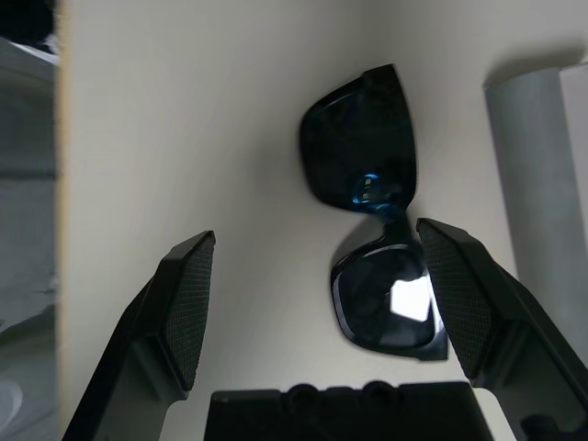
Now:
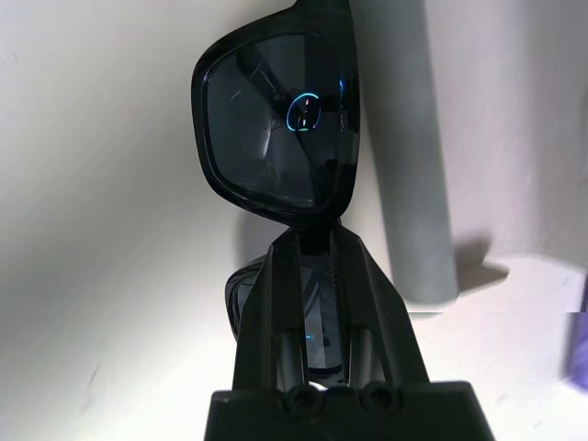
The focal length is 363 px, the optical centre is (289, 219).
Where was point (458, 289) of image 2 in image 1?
out of view
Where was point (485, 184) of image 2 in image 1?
out of view
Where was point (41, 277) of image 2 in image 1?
[236, 340]
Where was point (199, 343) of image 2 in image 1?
hidden
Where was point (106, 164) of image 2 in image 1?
[290, 247]
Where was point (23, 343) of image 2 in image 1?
hidden
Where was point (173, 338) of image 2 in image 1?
hidden
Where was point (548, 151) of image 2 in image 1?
out of view
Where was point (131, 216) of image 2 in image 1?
[308, 289]
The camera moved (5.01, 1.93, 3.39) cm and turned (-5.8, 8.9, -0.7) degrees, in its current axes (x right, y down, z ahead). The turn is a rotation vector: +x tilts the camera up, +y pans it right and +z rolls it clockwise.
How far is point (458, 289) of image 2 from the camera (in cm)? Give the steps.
In image 1: out of view, so can't triangulate
Estimated depth ≈ 17.5 cm
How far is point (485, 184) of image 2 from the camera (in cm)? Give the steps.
In image 1: out of view, so can't triangulate
Estimated depth ≈ 19.8 cm
